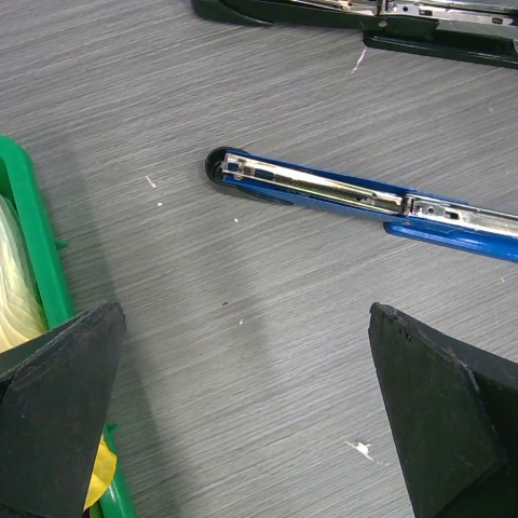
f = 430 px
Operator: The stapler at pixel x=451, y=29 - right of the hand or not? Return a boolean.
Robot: True
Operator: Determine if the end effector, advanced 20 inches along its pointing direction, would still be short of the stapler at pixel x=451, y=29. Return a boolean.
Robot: False
